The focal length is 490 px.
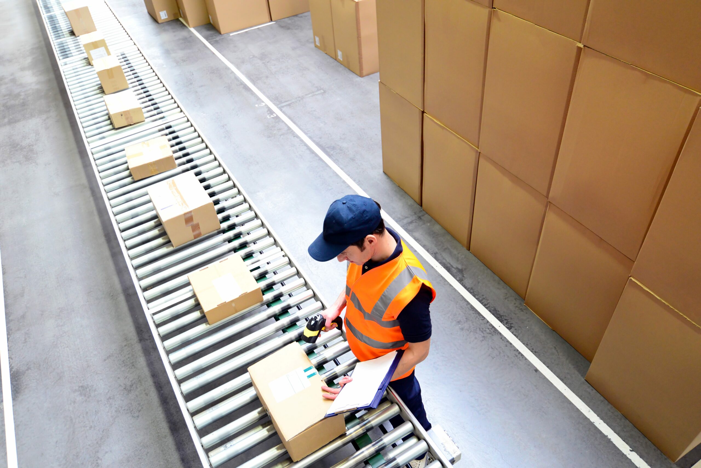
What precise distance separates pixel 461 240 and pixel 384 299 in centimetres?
292

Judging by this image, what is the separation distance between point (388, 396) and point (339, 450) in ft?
2.94

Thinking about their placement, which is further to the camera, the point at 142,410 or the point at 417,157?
the point at 417,157

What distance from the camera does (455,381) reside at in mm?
3992

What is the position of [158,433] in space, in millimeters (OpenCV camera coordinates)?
(-1523, 1583, 3848)

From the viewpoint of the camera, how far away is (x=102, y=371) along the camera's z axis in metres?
4.29

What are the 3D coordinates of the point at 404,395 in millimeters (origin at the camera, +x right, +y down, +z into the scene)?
(329, 980, 2957)

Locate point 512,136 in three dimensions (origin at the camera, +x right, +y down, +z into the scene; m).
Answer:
(1.27, -0.76, 3.81)

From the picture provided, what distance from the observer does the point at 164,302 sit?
12.3 feet

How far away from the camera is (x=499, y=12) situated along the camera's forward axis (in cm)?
345

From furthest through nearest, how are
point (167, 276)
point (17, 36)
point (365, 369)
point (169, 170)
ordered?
point (17, 36), point (169, 170), point (167, 276), point (365, 369)

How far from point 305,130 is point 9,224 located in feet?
13.0

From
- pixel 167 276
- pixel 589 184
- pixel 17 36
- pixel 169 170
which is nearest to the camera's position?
pixel 589 184

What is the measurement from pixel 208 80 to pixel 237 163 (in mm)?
2675

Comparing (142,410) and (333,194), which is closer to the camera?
(142,410)

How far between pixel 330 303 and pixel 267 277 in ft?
2.68

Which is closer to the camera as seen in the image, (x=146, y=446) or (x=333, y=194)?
(x=146, y=446)

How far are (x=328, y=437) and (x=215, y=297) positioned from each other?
1.38m

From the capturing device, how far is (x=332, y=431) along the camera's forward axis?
9.02ft

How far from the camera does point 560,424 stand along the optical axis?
3.66 meters

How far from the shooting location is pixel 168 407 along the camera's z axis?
402 cm

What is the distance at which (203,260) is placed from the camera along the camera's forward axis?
404cm

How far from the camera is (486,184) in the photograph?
4.36 meters
